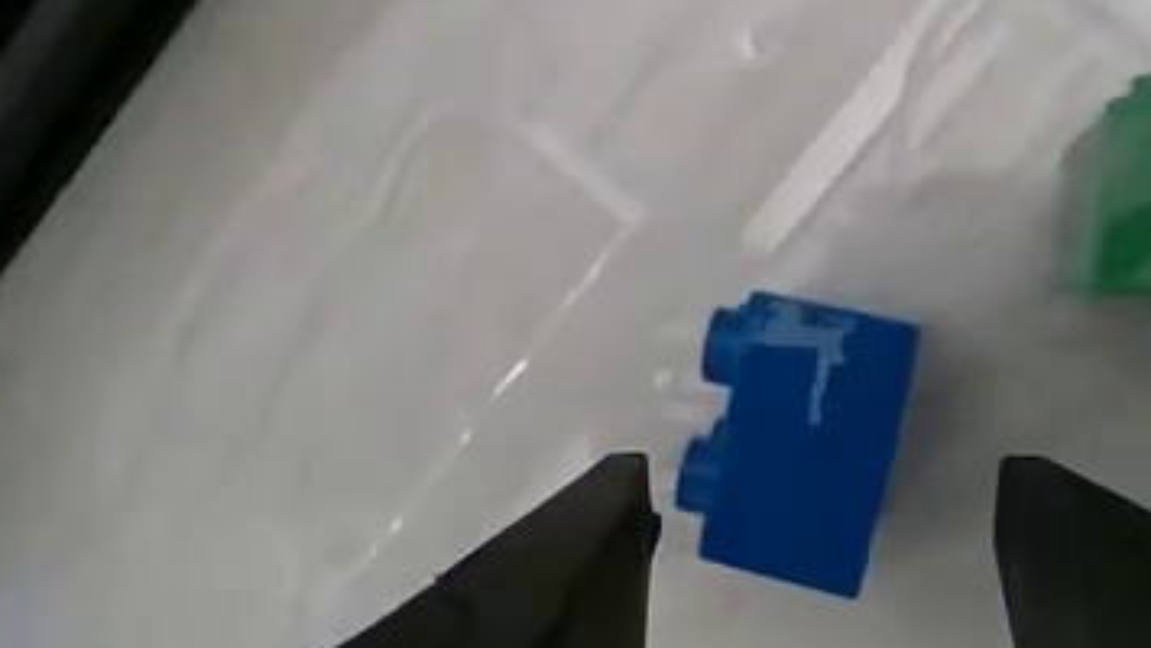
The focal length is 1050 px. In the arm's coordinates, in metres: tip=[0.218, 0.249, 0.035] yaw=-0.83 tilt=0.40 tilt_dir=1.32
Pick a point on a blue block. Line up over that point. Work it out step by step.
Blue block: pixel (786, 474)
Where the gripper would land: (807, 493)
Gap right in the image ≈ -0.003 m
Gap up in the image ≈ 0.003 m
Image right, in the arm's axes = (cos(yaw), sin(yaw)) = (cos(-0.83), sin(-0.83)) = (0.675, -0.738)
Image up, in the arm's axes = (-sin(yaw), cos(yaw)) = (0.738, 0.675)
Move = gap right × image right + gap up × image up = -0.003 × (0.675, -0.738) + 0.003 × (0.738, 0.675) = (0.000, 0.004) m
New position = tip + move = (0.218, 0.249) + (0.000, 0.004) = (0.218, 0.253) m
Distance to move = √(0.000² + 0.004²) = 0.004 m
Lined up already (within 0.02 m)? 0.004 < 0.02, so yes
